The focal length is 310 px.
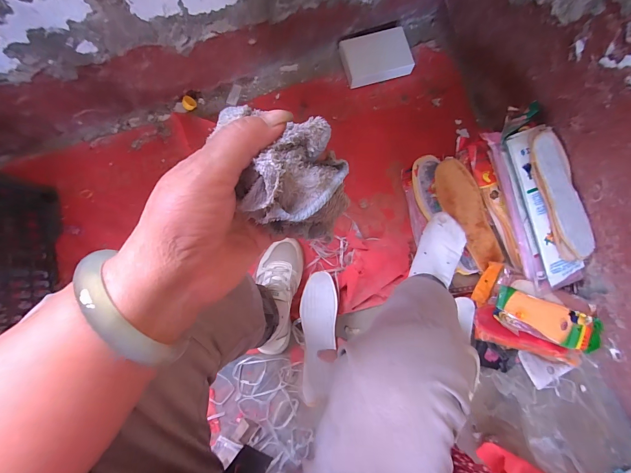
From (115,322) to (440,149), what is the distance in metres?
0.739

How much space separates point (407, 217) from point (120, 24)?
639 mm

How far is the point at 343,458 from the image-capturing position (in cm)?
24.9

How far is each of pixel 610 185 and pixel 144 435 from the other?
72.2 cm

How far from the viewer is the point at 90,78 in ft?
1.949

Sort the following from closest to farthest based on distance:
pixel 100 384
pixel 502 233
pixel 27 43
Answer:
1. pixel 100 384
2. pixel 27 43
3. pixel 502 233

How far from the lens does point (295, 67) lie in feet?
2.466

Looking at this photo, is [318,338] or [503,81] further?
[503,81]

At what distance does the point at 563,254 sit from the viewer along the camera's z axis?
0.562m

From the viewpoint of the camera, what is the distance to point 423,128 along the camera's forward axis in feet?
2.456

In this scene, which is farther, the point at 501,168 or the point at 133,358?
the point at 501,168

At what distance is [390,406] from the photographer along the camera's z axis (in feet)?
0.790

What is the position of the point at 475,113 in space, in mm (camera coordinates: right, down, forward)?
(401, -307, 777)

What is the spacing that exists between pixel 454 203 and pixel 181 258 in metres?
0.588

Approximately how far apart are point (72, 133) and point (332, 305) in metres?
0.680

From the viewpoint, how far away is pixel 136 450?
25.0 centimetres

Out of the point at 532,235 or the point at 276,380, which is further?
the point at 276,380

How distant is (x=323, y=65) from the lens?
778 mm

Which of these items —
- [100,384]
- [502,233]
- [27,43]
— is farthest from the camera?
[502,233]

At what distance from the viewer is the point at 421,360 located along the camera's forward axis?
0.268m

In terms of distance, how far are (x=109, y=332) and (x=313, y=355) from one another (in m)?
0.481

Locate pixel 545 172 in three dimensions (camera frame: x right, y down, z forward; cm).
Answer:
(39.5, -11.0, 53.4)

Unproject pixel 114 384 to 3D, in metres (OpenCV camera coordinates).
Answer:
(-0.103, 0.076, 0.159)
